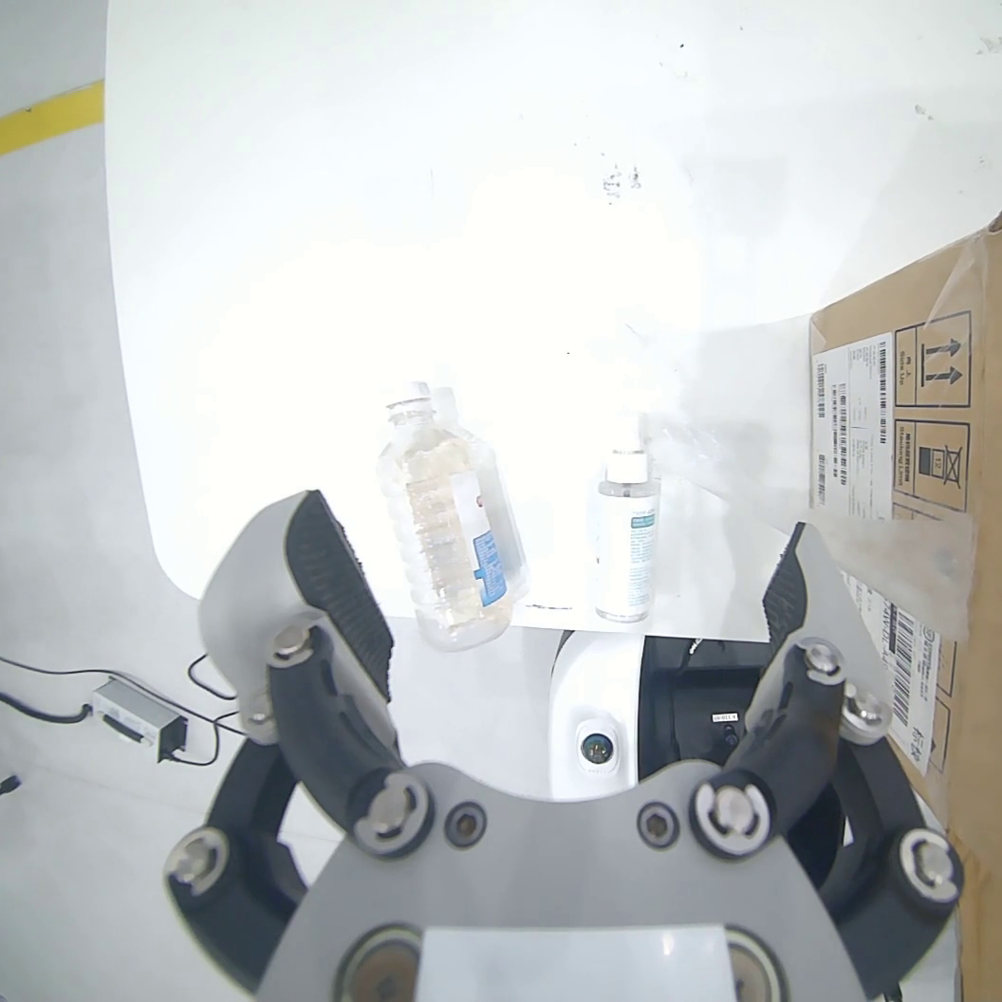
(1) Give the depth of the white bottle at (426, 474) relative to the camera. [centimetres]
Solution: Depth: 28.2 cm.
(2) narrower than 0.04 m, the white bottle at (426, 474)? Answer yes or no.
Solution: No
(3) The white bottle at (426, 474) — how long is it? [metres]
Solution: It's about 0.175 m long.
